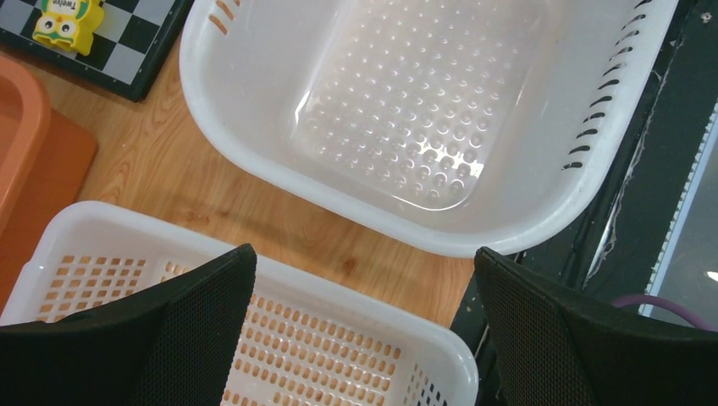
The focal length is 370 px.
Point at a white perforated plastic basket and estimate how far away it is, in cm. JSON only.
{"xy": [432, 113], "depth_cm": 38.1}
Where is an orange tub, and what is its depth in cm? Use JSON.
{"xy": [48, 148], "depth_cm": 32.3}
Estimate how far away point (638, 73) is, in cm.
22.3
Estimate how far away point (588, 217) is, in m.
0.360
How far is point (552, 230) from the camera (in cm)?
21.6
